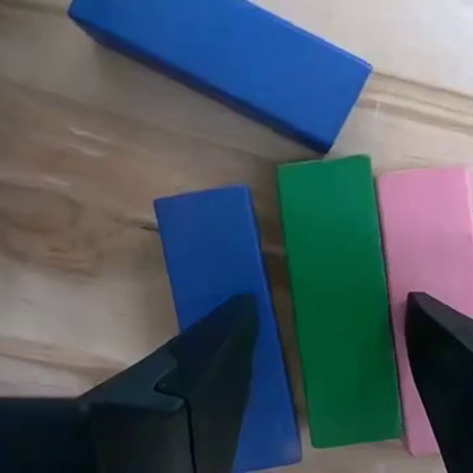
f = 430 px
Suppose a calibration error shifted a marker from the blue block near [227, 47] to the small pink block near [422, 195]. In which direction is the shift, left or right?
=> Right
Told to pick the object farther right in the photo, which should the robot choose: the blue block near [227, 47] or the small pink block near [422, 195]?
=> The small pink block
